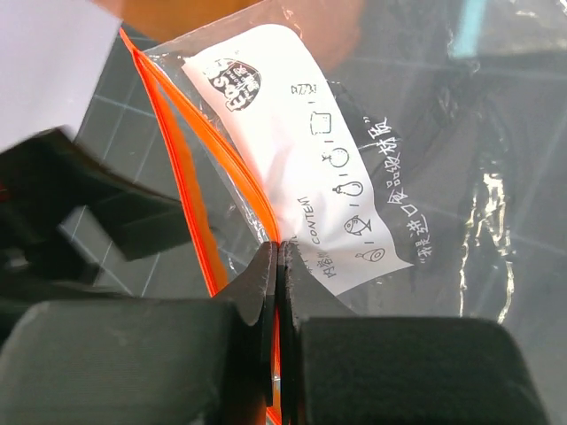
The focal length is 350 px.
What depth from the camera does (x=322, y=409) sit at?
1.18 inches

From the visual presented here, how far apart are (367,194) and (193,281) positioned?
284mm

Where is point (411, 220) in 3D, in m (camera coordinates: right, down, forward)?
(0.094, 0.006, 0.258)

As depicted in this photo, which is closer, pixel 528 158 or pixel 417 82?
pixel 528 158

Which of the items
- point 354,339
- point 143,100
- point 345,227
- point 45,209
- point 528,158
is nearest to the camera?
point 354,339

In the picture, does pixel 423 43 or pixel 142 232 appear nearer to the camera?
pixel 142 232

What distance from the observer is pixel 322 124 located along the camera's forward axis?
0.127m

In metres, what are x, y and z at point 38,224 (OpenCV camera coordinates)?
(-0.135, 0.007, 0.188)

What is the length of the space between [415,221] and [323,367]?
24.4 cm

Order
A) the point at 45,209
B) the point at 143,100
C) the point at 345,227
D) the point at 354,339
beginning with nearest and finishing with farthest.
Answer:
the point at 354,339 < the point at 345,227 < the point at 45,209 < the point at 143,100

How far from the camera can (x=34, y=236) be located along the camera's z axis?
0.187 metres

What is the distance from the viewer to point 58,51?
56.9cm

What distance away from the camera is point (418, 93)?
275 millimetres

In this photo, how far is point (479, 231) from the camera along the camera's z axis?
232 mm

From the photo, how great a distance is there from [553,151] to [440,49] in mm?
115

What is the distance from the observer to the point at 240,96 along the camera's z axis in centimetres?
12.6

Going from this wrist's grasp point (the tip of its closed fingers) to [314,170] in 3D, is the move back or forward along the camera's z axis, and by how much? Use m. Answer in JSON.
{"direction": "back", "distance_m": 0.021}

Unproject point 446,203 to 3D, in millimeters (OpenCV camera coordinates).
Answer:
(115, -6, 247)

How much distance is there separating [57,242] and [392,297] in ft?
0.740

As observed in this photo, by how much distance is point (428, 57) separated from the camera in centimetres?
27.6

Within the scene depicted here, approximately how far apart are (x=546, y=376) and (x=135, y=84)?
574 mm

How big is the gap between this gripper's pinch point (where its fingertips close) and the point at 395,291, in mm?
140

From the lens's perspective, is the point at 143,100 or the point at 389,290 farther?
the point at 143,100

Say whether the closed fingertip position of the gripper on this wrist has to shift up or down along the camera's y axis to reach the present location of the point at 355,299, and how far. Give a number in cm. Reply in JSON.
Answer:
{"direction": "down", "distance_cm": 5.0}

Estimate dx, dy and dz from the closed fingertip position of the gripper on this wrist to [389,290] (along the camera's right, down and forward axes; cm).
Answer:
(8.0, 4.1, 10.8)

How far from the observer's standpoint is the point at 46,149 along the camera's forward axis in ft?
0.665

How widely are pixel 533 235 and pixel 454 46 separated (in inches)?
6.04
